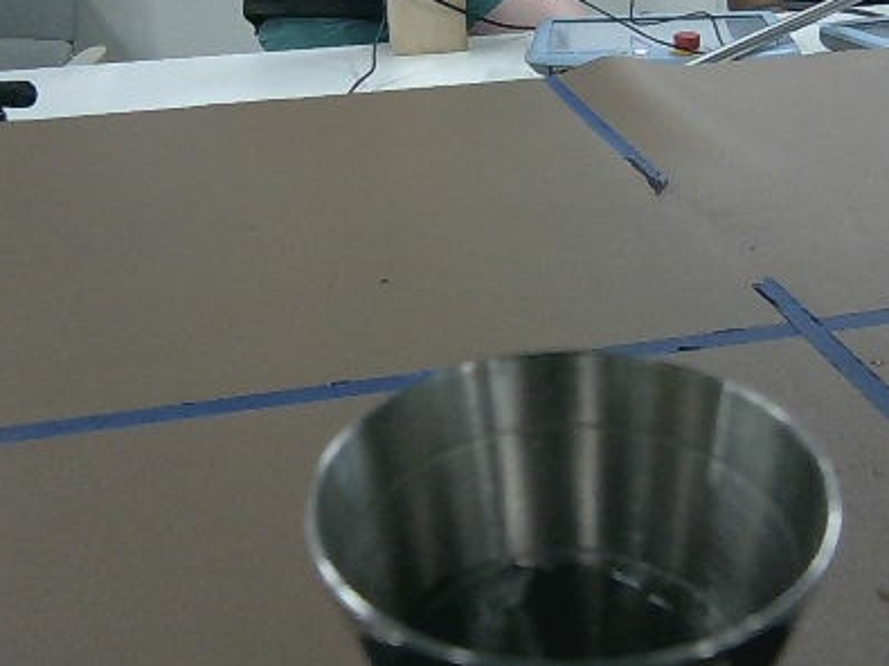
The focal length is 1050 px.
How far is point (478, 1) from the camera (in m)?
1.65
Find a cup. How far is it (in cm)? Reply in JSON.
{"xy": [561, 538], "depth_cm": 15.1}
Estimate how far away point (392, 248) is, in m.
0.46
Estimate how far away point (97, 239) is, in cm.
47.7
